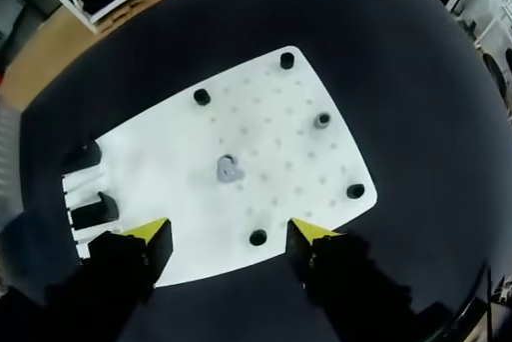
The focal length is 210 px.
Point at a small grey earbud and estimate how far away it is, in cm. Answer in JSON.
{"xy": [229, 169], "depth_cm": 13.6}
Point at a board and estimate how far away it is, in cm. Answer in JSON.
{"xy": [183, 143], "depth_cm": 17.5}
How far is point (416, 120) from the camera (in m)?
0.151
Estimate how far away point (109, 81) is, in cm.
21.6
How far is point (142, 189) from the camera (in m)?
0.171
